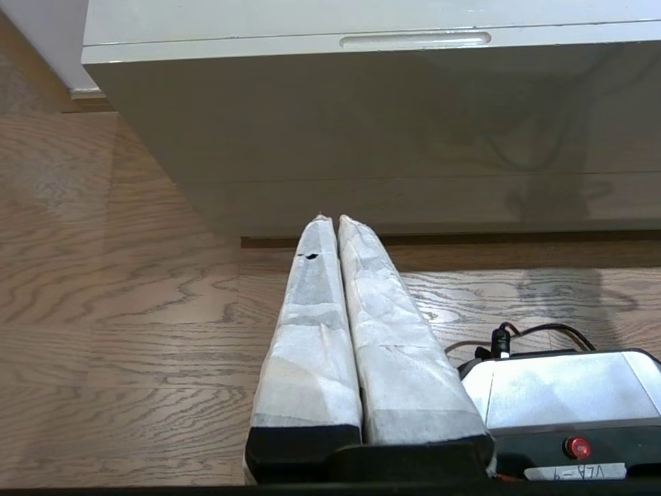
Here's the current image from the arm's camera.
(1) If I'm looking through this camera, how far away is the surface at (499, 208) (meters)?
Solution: 0.752 meters
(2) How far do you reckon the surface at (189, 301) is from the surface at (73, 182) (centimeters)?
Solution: 40.1 centimeters
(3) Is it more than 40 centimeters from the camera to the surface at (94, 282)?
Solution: Yes
